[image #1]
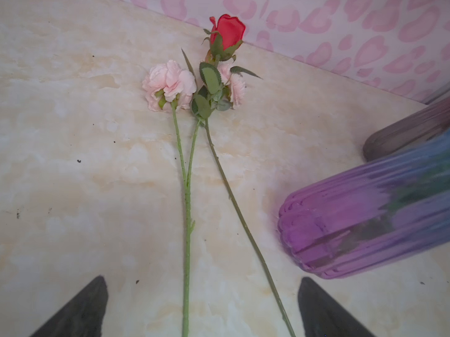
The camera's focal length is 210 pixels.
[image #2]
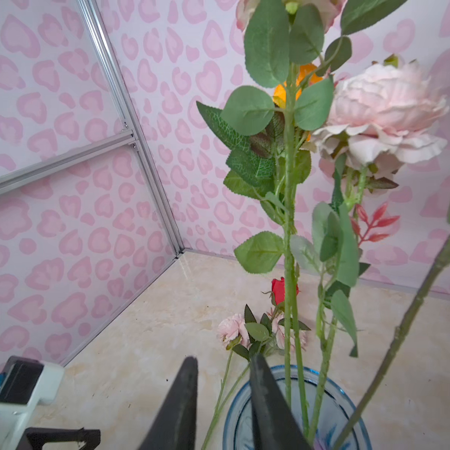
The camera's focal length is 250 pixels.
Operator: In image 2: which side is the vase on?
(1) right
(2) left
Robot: (1)
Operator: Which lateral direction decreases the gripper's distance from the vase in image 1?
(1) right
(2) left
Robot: (1)
